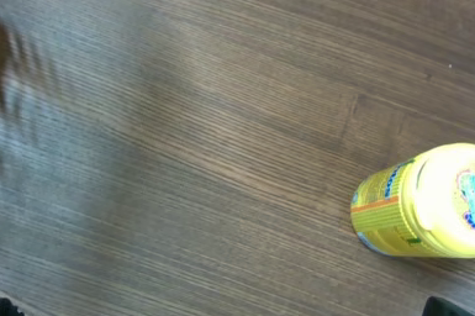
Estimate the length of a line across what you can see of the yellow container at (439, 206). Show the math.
True size ≈ 5.3 cm
Edges: (438, 147), (438, 256)
Apparent size = 256 - 147 = 109 px
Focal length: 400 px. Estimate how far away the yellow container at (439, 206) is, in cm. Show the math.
Distance = focal length × true size / apparent size = 400 × 5.3 / 109 = 19.4 cm
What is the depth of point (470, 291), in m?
0.274
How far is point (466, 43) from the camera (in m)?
0.309
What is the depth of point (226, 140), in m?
0.282
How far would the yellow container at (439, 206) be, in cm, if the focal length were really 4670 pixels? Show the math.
Distance = focal length × true size / apparent size = 4670 × 5.3 / 109 = 227.1 cm
